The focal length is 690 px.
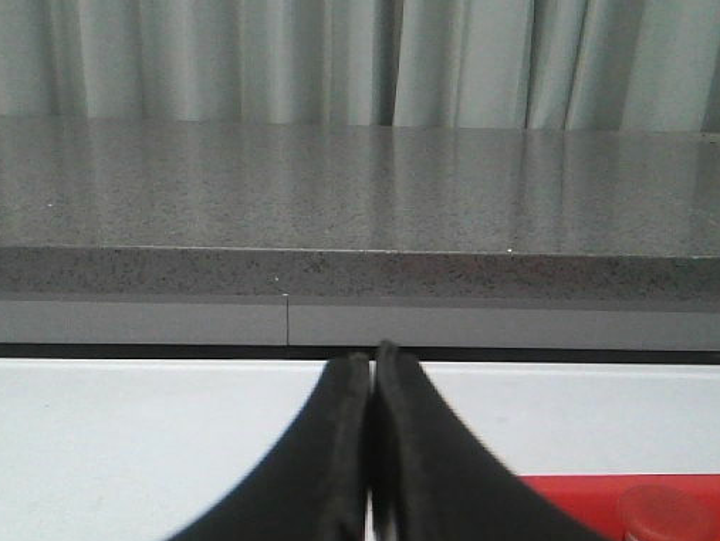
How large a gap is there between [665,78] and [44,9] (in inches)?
36.13

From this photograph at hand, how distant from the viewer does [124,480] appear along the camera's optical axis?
17.17 inches

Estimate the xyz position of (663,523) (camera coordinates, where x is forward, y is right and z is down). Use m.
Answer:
(0.289, 0.124, 0.103)

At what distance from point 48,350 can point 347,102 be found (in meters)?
0.610

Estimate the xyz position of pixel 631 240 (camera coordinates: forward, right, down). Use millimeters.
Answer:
(575, 225, -25)

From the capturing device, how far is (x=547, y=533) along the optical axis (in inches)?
2.65

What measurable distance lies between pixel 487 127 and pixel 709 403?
0.610 meters

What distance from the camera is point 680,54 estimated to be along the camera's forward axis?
0.989m

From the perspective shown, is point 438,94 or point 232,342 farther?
point 438,94

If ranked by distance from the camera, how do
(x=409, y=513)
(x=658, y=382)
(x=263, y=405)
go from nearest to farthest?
(x=409, y=513) < (x=263, y=405) < (x=658, y=382)

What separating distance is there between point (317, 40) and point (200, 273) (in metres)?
0.594

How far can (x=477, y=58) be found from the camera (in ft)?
3.267

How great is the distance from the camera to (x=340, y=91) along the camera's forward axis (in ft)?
3.444

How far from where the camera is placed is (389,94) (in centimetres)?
104.4

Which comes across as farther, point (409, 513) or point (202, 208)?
point (202, 208)

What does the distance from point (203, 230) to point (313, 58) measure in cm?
53.9

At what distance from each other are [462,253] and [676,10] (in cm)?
67.1

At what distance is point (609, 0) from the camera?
38.36 inches

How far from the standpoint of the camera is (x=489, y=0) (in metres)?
0.960

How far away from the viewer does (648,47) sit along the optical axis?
3.275 feet

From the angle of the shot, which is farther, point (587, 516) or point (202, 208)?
point (202, 208)

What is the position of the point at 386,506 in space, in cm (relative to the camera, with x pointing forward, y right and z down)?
(9.3, 0.4, 3.1)

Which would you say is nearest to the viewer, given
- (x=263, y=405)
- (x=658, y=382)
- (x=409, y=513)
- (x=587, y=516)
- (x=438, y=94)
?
(x=409, y=513)
